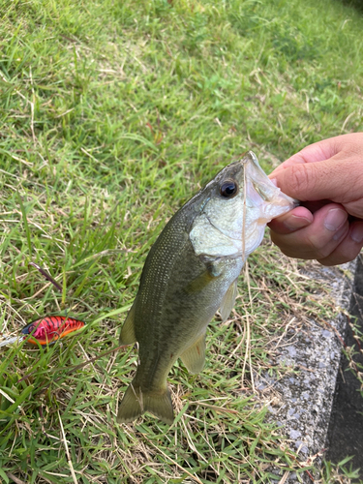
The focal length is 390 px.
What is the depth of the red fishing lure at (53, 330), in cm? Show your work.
Edges: (27, 341), (78, 319)
Physical size ≈ 3.4 cm
Size in pixels = √((78 - 27)² + (341 - 319)²) = 56 px
Distance from the camera = focal length × physical size / size in pixels = 390 × 3.4 / 56 = 23.7 cm
